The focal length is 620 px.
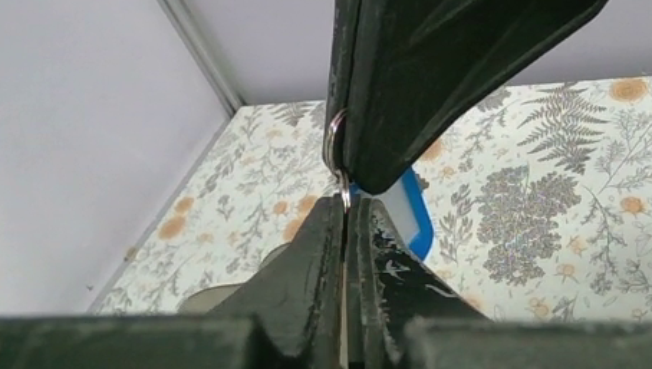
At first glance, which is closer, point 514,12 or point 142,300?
point 514,12

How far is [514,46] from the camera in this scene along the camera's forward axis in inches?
5.84

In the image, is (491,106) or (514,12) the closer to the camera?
(514,12)

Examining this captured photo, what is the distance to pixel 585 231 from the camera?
1.858 feet

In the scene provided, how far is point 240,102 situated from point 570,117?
53.2 centimetres

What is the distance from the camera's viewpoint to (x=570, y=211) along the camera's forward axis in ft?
1.929

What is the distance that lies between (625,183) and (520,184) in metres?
0.103

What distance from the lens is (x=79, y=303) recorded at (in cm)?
80.1

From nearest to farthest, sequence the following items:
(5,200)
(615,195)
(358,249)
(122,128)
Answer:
(358,249)
(615,195)
(5,200)
(122,128)

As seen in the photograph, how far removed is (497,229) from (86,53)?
55.4cm

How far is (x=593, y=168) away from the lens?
2.015ft

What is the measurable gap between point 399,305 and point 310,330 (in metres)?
0.016

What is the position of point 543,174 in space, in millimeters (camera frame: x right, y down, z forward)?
(228, -11, 636)

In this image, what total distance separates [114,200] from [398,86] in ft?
2.497

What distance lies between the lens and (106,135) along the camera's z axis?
0.827m

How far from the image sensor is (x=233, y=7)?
875 millimetres

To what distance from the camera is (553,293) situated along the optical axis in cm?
53.6

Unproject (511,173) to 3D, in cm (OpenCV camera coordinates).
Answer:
(20.1, -1.3, 65.6)

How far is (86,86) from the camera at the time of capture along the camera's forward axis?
0.799 m

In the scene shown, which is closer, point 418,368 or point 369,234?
point 418,368

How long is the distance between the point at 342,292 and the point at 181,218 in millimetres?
778

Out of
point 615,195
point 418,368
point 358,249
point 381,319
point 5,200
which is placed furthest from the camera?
point 5,200

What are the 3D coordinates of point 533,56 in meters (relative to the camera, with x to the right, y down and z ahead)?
(0.052, -0.032, 0.149)
